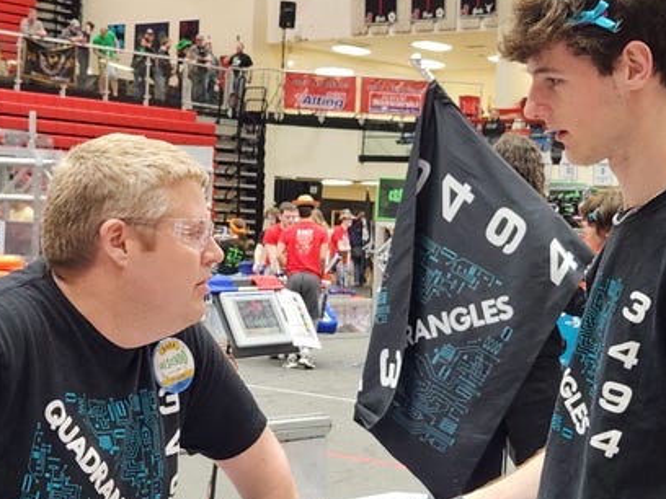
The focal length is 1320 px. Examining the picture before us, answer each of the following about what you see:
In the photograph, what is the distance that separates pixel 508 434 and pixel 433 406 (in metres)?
0.20

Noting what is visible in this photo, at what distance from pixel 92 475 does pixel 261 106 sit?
25.4 metres

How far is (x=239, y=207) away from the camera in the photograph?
89.3 ft

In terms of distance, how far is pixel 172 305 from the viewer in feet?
5.96

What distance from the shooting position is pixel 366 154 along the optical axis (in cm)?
2817

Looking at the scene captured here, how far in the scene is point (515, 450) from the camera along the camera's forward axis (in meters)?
3.20

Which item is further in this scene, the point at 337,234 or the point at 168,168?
the point at 337,234

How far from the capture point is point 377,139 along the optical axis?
92.1 feet

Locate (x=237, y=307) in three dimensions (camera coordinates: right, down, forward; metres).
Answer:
(-0.43, 0.26, 5.99)

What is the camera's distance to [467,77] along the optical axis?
32.7 metres

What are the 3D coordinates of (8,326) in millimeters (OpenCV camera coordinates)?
(-415, 100, 1705)

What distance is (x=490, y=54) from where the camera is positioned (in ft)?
97.1

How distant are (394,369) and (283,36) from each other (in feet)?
89.0

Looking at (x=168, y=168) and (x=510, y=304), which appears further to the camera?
(x=510, y=304)

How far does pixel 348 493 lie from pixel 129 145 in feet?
20.2

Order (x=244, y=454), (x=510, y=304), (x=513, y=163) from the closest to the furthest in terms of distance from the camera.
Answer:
(x=244, y=454)
(x=510, y=304)
(x=513, y=163)

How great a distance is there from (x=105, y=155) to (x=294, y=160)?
25775 mm

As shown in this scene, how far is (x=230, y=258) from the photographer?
13406 mm

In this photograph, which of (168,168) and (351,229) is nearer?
(168,168)

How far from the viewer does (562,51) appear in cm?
160

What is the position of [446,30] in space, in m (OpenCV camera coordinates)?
(2.33, -4.49, 27.04)

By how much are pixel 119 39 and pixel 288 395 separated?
2133 cm

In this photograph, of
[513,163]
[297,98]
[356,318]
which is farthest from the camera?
[297,98]
